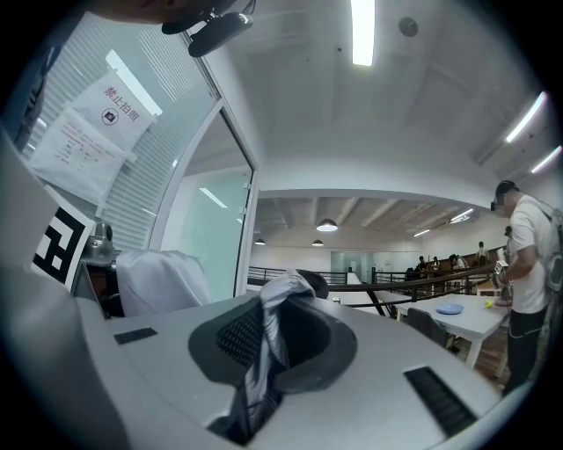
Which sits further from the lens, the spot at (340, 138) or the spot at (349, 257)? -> The spot at (349, 257)
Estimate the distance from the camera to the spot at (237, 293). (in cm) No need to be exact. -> ~123 centimetres
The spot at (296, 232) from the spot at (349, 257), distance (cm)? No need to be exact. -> ~317 centimetres
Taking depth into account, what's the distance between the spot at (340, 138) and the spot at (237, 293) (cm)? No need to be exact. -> ~266 centimetres
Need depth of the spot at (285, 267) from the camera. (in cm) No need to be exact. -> ~682 centimetres
